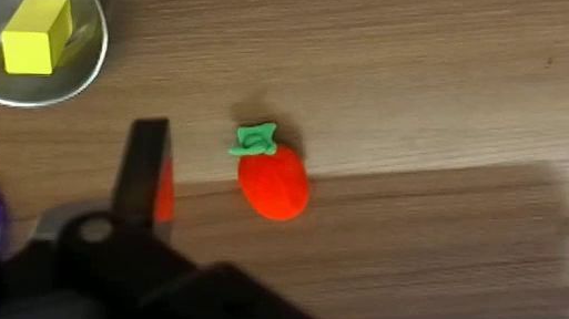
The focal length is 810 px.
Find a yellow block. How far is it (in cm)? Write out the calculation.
Position in the image: (40, 26)
Edges: (2, 32), (69, 35)
Size in pixels = √((69 − 2)² + (35 − 32)²) = 67 px
Physical size ≈ 4.4 cm
Distance = focal length × physical size / size in pixels = 810 × 4.4 / 67 = 53.2 cm
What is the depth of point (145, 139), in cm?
14.5
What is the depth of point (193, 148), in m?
0.624
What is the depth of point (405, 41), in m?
0.573
